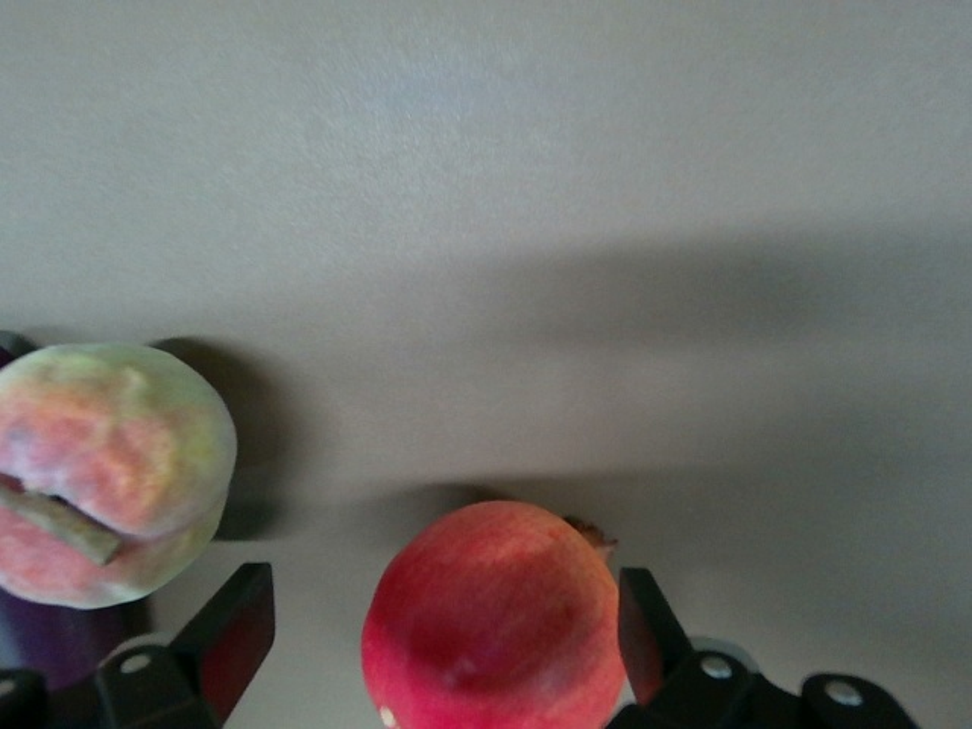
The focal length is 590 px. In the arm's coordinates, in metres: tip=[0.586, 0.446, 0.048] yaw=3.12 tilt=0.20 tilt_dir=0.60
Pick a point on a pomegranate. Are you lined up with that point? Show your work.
Pomegranate: at (491, 623)
Going straight down, the gripper lands at: (451, 580)
Gap right in the picture: about 0.014 m
Gap up in the picture: about -0.001 m
Picture right, in the arm's axes = (cos(yaw), sin(yaw)) = (cos(3.12), sin(3.12)) = (-1.000, 0.022)
Picture up, in the arm's axes = (-sin(yaw), cos(yaw)) = (-0.022, -1.000)
Move = gap right * picture right + gap up * picture up = 0.014 * (-1.000, 0.022) + (-0.001) * (-0.022, -1.000) = (-0.014, 0.001) m
New position = tip + move = (0.586, 0.446) + (-0.014, 0.001) = (0.572, 0.447) m
Length of the move = sqrt((-0.014)^2 + 0.001^2) = 0.014 m
Lined up (within 0.02 m)? 0.014 < 0.02, so yes
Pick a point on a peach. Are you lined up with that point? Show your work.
Peach: at (119, 439)
Going straight down, the gripper lands at: (451, 580)
Gap right in the picture: about -0.096 m
Gap up in the picture: about 0.038 m
Picture right, in the arm's axes = (cos(yaw), sin(yaw)) = (cos(3.12), sin(3.12)) = (-1.000, 0.022)
Picture up, in the arm's axes = (-sin(yaw), cos(yaw)) = (-0.022, -1.000)
Move = gap right * picture right + gap up * picture up = -0.096 * (-1.000, 0.022) + 0.038 * (-0.022, -1.000) = (0.095, -0.040) m
New position = tip + move = (0.586, 0.446) + (0.095, -0.040) = (0.681, 0.406) m
Length of the move = sqrt(0.095^2 + (-0.040)^2) = 0.103 m
Lined up (within 0.02 m)? 0.103 >= 0.02, so no
